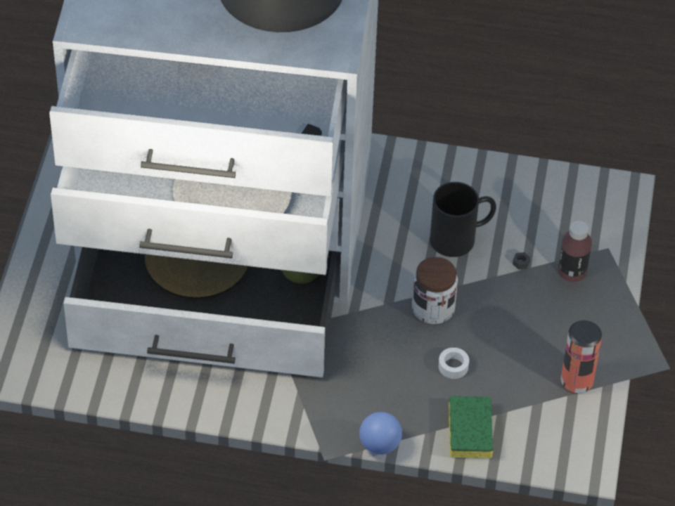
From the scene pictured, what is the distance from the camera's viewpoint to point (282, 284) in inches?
156.03

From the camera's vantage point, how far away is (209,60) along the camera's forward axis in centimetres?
353.9

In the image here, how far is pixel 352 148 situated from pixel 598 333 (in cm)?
49.5

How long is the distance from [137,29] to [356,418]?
0.726 m

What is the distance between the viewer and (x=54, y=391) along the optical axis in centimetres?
384.0

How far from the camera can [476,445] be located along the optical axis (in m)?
3.762

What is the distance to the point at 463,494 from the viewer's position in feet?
15.861

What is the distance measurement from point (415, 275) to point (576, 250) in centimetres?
27.2

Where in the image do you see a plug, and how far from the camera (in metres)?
(309, 130), 3.615 metres

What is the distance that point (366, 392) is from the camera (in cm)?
385.1

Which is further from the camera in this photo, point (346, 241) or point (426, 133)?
point (426, 133)

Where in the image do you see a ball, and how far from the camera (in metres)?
[380,433], 3.729 metres

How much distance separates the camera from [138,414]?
12.517 feet

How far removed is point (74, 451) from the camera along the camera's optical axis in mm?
4878

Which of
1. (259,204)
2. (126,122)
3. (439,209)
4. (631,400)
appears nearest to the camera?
(126,122)

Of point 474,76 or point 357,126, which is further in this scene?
point 474,76

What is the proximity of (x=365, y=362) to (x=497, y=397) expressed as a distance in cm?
22.2

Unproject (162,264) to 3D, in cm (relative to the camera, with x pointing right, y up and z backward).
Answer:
(-29.1, -1.9, -397.2)

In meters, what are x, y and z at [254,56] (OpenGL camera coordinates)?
(-0.123, 0.291, -3.540)
